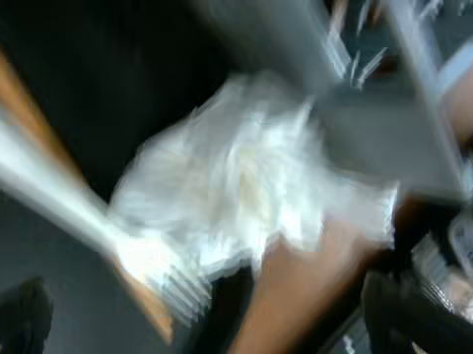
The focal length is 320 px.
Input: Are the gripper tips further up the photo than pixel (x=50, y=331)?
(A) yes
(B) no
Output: A
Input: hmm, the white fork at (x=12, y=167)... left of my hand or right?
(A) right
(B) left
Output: B
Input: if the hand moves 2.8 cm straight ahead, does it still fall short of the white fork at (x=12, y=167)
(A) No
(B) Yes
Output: B
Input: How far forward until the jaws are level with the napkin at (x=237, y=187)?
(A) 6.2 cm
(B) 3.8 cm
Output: A
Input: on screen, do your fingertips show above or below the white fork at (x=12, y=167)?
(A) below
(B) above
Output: A
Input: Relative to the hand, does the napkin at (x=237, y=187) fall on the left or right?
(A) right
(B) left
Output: A
